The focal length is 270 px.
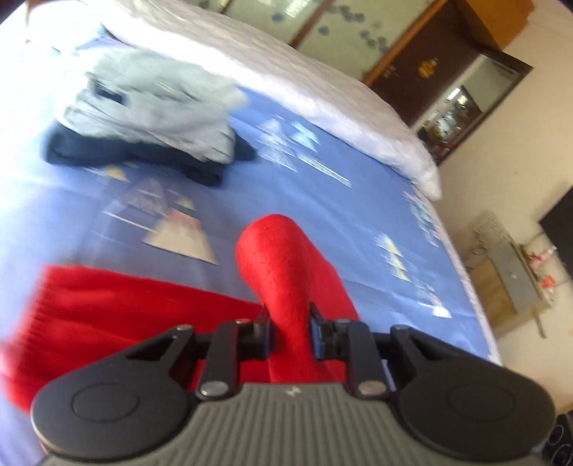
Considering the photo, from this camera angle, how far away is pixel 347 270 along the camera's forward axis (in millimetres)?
467

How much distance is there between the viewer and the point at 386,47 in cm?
163.2

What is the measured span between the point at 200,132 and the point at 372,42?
205.7 centimetres

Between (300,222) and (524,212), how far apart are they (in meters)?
1.702

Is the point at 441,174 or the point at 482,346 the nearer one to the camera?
the point at 482,346

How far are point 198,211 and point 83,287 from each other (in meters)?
0.201

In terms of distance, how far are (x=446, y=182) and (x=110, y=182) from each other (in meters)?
2.277

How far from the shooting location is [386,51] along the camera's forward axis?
1.660 metres

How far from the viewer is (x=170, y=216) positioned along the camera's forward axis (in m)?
0.320

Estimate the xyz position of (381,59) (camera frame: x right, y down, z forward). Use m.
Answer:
(0.712, -1.524, 1.725)

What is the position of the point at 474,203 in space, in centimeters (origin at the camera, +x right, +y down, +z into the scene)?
(134.2, -30.9, 166.0)

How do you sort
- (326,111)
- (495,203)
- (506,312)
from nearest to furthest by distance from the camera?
(326,111) < (506,312) < (495,203)

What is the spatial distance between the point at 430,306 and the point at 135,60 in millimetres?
761

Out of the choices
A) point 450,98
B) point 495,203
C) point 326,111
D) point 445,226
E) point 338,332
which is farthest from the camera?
point 450,98

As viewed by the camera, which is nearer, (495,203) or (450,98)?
(495,203)

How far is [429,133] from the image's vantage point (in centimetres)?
257.7

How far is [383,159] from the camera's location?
3.258 ft

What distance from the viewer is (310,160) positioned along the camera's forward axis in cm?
65.4

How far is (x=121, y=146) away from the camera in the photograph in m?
0.292

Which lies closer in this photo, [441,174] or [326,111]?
[326,111]

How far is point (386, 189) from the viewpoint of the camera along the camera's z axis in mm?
875

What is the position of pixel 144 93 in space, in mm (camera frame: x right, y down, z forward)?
(-202, -203, 273)

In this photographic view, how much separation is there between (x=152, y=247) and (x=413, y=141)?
44.29 inches
